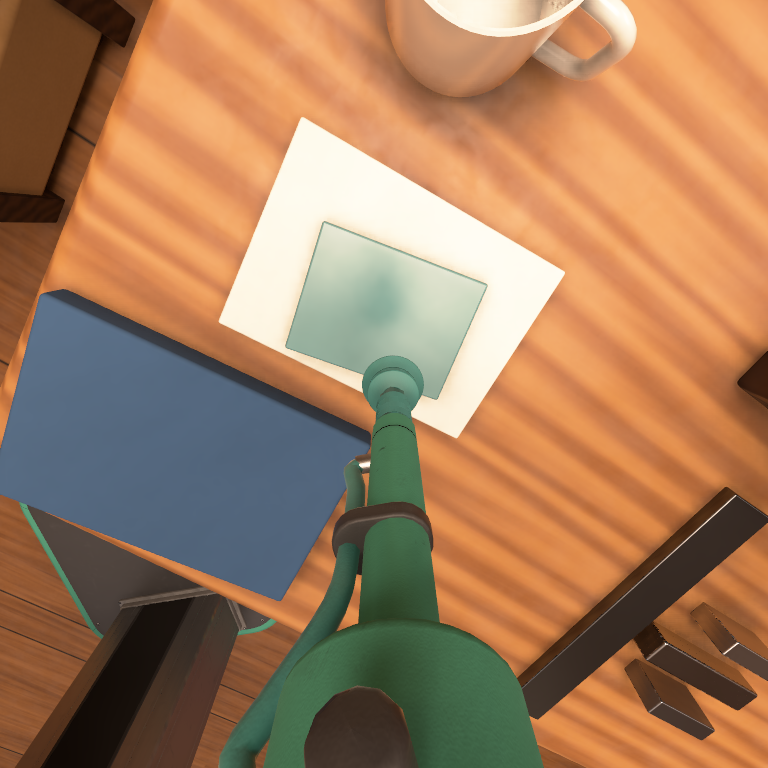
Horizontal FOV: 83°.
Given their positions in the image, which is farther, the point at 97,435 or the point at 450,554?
the point at 450,554

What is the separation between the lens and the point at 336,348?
0.340 meters

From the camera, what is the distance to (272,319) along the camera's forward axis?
1.114 feet

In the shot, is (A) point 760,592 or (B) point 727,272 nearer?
(B) point 727,272

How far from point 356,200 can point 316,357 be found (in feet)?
0.392

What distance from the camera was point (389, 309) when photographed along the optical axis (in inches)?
12.97

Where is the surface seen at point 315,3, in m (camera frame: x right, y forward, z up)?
(-0.044, 0.278, 0.243)

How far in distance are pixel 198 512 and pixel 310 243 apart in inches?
9.72

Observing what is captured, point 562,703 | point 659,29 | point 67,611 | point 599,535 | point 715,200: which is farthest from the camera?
point 67,611

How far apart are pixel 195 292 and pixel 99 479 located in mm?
179

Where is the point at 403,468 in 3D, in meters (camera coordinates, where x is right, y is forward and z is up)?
(0.006, 0.138, -0.027)

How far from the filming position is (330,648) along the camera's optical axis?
7.0 cm

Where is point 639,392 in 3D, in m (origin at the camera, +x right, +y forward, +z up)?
(0.218, 0.371, -0.007)

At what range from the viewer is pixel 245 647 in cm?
145.2

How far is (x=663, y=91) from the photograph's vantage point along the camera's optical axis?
11.63 inches

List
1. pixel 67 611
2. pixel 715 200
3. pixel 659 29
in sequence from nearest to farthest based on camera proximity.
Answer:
pixel 659 29 → pixel 715 200 → pixel 67 611

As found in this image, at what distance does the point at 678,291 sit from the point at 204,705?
3.378 ft

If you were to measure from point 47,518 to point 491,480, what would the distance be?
3.300 ft

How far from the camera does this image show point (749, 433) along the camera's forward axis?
38.5cm

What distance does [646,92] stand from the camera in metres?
0.296

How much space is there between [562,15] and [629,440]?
321 mm

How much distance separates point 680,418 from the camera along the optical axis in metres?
0.380

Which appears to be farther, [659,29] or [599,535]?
[599,535]
